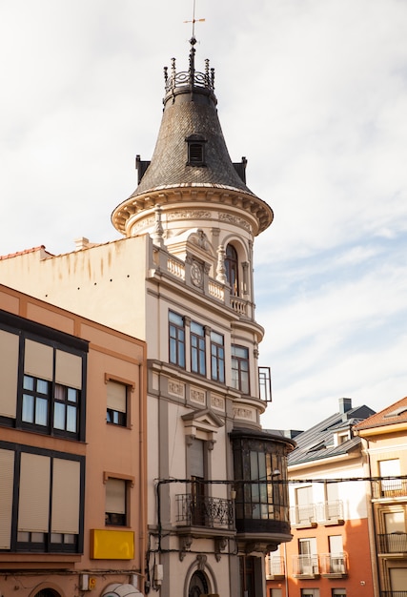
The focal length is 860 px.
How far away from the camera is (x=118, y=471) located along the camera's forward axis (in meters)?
29.0

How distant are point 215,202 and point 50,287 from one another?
30.2 ft

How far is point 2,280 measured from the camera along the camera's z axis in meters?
36.6

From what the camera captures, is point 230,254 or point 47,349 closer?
point 47,349

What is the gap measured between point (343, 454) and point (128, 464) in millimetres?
25779

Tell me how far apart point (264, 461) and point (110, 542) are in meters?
10.4

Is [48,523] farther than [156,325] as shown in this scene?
No

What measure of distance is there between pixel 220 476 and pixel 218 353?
17.0 ft

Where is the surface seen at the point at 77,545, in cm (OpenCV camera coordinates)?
(-380, 744, 2612)

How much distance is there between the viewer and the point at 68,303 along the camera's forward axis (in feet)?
112

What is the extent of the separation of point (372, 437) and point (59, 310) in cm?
2808

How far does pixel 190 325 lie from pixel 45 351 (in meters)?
9.50

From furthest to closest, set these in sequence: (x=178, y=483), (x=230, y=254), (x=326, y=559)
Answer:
(x=326, y=559), (x=230, y=254), (x=178, y=483)

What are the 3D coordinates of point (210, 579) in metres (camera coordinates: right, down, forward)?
(0.25, 10.72, 33.03)

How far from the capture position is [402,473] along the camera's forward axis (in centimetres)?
4866

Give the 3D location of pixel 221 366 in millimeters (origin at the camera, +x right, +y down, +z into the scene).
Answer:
(768, 2888, 36656)

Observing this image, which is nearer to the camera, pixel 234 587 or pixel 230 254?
pixel 234 587

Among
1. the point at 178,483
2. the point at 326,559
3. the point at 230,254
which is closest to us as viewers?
the point at 178,483

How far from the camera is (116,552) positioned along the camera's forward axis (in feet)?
91.7

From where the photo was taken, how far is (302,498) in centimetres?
5506

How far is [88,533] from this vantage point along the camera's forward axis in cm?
2709

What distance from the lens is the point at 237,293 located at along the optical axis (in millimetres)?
40375

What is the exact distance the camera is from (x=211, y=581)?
33031mm
